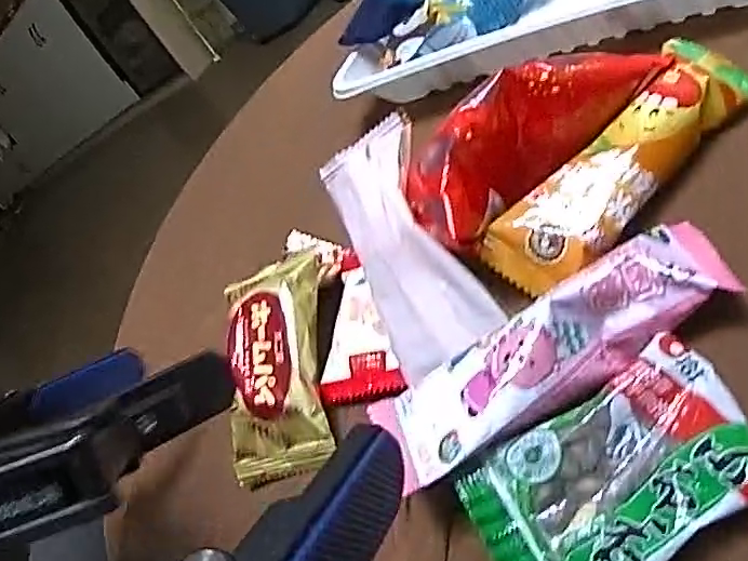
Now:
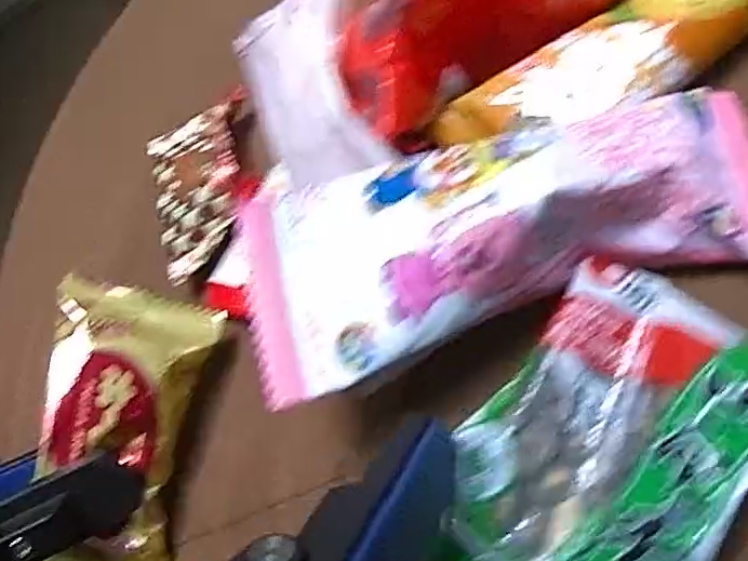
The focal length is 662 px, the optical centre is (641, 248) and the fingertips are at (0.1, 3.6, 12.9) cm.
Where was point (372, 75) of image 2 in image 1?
[433, 203]
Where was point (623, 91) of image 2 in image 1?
[607, 202]
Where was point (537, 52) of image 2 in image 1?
[550, 177]
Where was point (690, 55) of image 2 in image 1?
[651, 169]
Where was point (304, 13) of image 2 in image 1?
[373, 149]
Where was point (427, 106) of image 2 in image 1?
[477, 223]
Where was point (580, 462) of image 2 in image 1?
[610, 478]
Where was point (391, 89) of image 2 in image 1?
[449, 212]
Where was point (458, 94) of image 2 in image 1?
[499, 213]
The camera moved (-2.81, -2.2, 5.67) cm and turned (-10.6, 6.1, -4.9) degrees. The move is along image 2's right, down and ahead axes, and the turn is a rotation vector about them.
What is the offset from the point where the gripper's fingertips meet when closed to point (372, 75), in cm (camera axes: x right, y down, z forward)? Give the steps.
Match in image 1: (433, 203)
Lens distortion: too large to triangulate
Depth: about 14.3 cm
Right of the camera: about -6.3 cm
Down from the camera: about -4.1 cm
From the fingertips = (right, down, depth) - fingertips = (-6.3, -4.1, 14.3) - (0.1, 3.6, 12.9) = (-6.4, -7.7, 1.4) cm
Between the fingers? no
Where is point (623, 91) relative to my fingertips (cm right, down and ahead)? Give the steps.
Match in image 1: (607, 202)
Lens distortion: small
With the camera's turn undone = (607, 202) rotated by (10.6, -6.1, 4.9) degrees = (543, 69)
Parallax in x = 543 - 623 = -80 px
Pixels from centre = 543 - 641 = -98 px
Depth = (focal length * move right - pixels from centre * move ahead) / parallax = (662 * (-2.81) - (-98) * 5.67) / (-80) = (-1860.22 - (-555.66)) / (-80) = -1304.56 / (-80) = 16.3 cm
Right of the camera = (x - centre x) * depth / focal length = (623 - 641) * 16.3 / 662 = -0.4 cm
Down from the camera = (y - centre y) * depth / focal length = (91 - 248) * 16.3 / 662 = -3.9 cm
From the fingertips = (right, down, depth) - fingertips = (-0.4, -3.9, 16.3) - (0.1, 3.6, 12.9) = (-0.5, -7.5, 3.4) cm
Between the fingers? no
